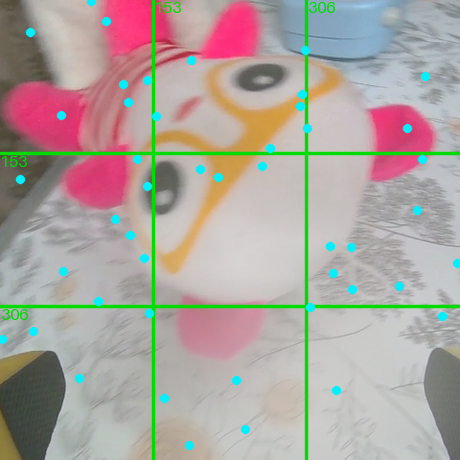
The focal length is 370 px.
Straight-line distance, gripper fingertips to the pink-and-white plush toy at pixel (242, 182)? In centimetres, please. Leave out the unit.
6.3
